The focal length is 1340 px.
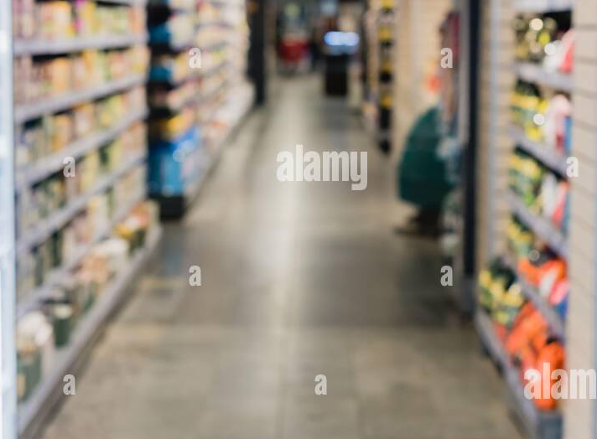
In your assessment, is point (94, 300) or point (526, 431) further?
point (94, 300)

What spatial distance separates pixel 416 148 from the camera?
11650mm

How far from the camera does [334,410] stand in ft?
21.5

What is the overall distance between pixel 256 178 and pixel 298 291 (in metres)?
7.15

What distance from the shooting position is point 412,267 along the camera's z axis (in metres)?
10.4

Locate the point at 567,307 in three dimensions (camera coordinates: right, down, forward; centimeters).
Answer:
(109, 36, 544)

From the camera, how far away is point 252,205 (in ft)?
46.0

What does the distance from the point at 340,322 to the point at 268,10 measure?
33.3 m

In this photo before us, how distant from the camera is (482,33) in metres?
8.19

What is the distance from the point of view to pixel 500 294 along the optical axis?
7.06m

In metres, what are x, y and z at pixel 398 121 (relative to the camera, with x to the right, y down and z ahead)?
(1.23, -1.20, 16.44)

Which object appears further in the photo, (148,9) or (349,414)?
(148,9)

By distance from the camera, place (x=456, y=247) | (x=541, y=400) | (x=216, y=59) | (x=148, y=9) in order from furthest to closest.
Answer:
(x=216, y=59)
(x=148, y=9)
(x=456, y=247)
(x=541, y=400)

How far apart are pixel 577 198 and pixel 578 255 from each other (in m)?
0.21

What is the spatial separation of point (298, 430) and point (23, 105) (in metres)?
1.97

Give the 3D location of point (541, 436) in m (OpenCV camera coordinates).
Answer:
(0.99, 0.88, 5.47)

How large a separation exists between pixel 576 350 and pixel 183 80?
9731 mm

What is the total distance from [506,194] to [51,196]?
2.48 metres

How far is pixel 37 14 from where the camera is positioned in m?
6.86

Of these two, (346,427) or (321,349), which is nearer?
(346,427)

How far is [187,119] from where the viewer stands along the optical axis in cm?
1399

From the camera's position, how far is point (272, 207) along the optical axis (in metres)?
13.9

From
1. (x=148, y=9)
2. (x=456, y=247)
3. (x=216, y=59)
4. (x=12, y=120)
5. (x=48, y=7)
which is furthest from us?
(x=216, y=59)
